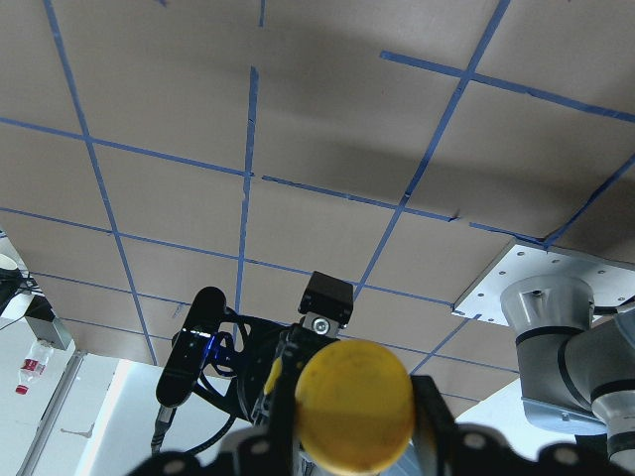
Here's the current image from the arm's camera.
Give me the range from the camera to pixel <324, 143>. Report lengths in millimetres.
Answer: 632 mm.
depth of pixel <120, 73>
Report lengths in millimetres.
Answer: 583 mm.
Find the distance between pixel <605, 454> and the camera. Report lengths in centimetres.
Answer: 67.0 cm.
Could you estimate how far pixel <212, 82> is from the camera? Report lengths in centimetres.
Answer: 57.6 cm.
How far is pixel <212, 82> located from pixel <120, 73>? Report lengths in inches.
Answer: 4.7 in.
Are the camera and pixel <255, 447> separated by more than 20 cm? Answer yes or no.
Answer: No.
